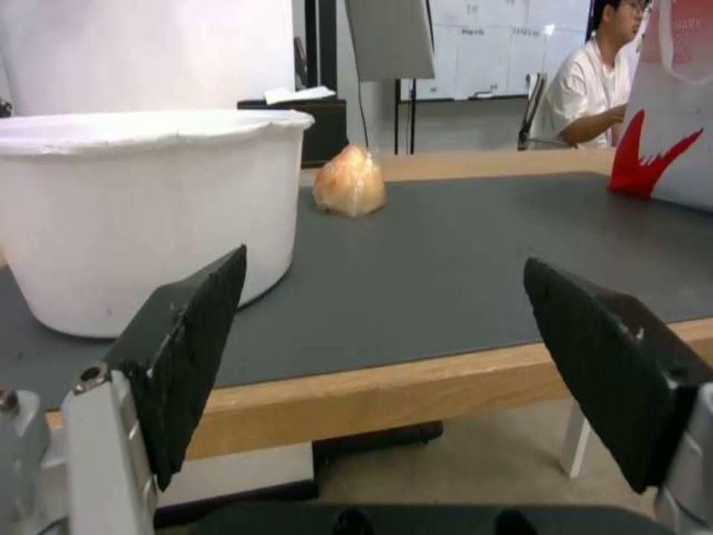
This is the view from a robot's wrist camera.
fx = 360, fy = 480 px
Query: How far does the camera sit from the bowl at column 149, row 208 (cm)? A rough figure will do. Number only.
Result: 21
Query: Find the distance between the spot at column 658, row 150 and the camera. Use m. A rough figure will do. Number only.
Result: 0.47
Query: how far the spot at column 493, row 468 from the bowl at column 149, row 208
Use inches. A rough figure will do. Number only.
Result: 48
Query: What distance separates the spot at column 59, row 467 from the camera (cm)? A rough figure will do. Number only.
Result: 7
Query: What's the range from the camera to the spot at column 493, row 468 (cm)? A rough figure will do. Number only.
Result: 117
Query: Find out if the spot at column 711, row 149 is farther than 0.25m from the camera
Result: Yes
